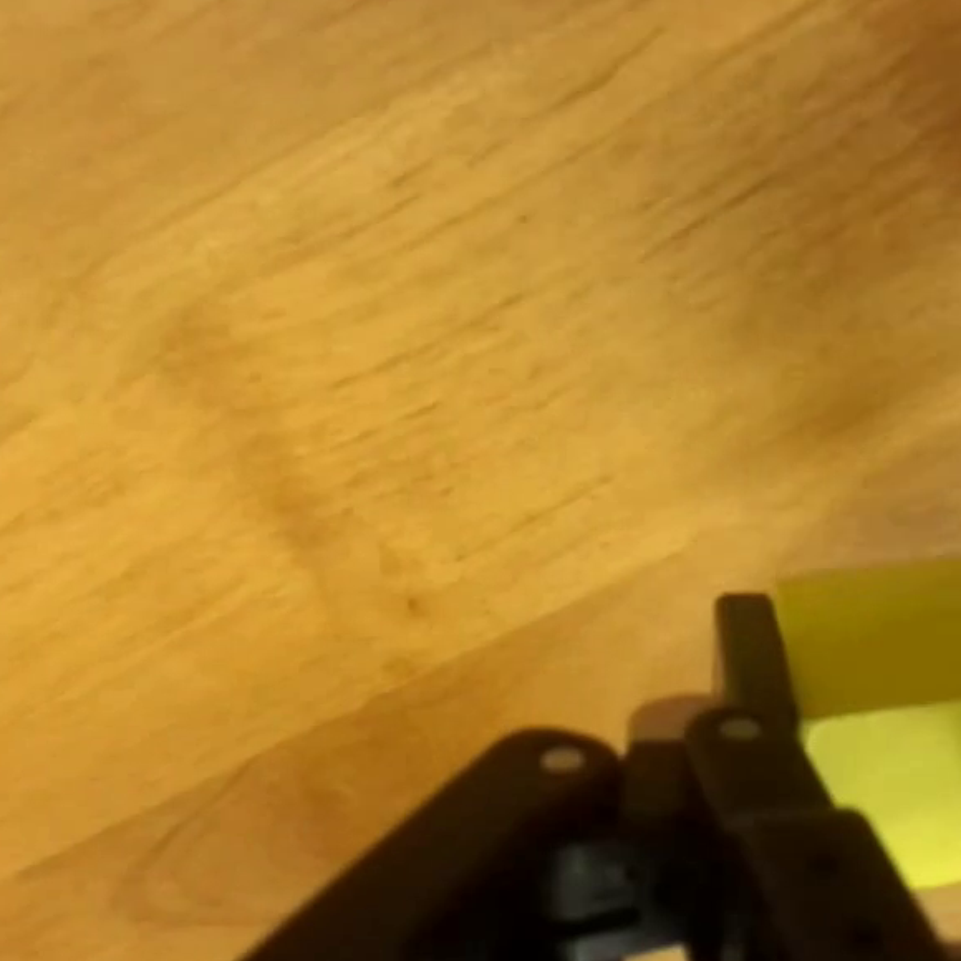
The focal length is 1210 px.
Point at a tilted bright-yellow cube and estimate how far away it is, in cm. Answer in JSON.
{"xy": [913, 769], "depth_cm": 14.9}
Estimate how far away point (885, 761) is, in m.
0.148
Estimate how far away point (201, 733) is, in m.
0.246
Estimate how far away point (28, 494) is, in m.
0.214
